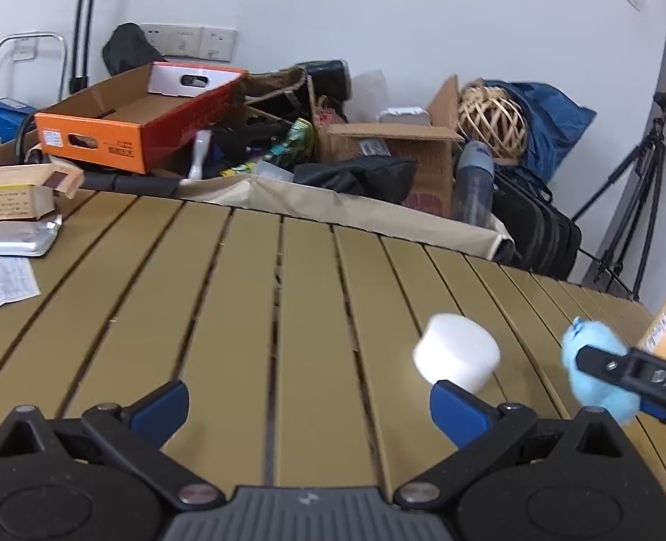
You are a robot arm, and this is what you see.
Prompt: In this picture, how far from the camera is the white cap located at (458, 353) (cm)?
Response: I'd estimate 25.2 centimeters.

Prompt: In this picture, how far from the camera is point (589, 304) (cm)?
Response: I'd say 48.3 centimeters.

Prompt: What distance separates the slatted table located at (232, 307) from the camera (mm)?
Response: 285 millimeters or so.

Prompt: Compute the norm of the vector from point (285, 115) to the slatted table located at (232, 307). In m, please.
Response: Around 0.623 meters.

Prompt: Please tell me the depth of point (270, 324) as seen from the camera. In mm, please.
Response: I'd say 279 millimeters.

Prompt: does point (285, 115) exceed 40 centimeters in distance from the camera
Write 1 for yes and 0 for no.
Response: 1

